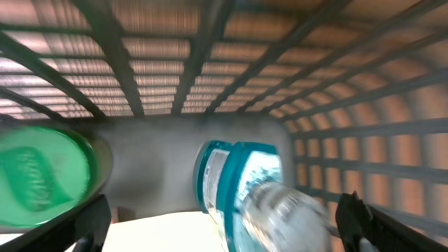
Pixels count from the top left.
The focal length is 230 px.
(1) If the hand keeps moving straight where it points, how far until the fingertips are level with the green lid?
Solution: 5.2 cm
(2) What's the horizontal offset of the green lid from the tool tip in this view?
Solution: left 11.7 cm
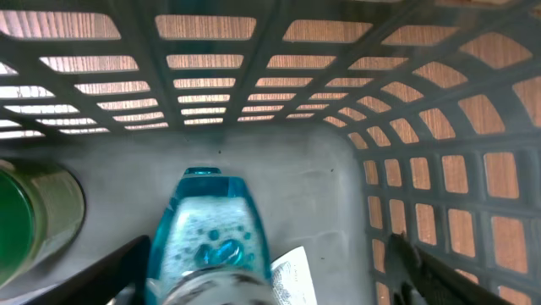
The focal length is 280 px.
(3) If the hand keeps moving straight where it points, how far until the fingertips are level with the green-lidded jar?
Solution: 4.2 cm
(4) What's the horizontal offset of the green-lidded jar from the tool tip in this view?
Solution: left 11.4 cm
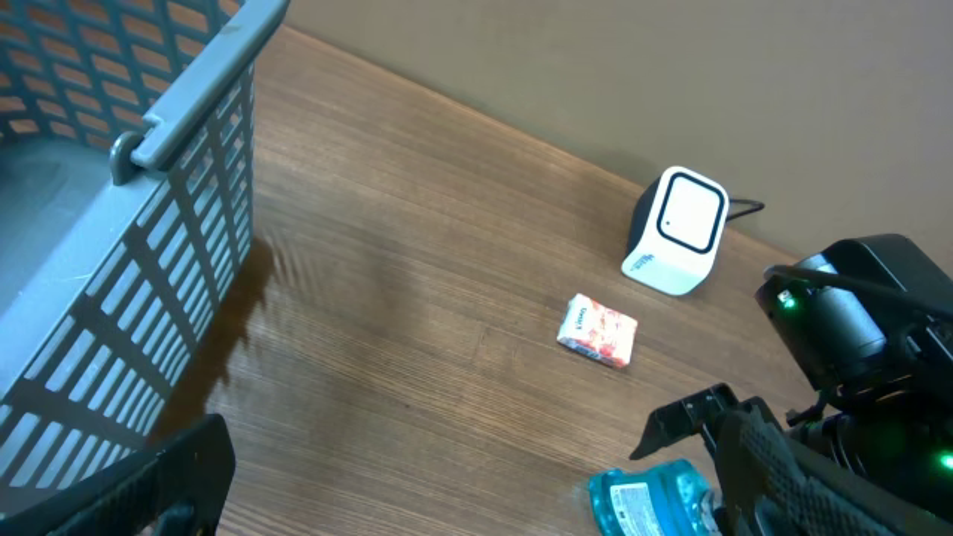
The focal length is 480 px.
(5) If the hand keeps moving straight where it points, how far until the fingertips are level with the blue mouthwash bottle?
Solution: 17.0 cm
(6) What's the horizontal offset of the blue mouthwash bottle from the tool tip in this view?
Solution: right 12.9 cm
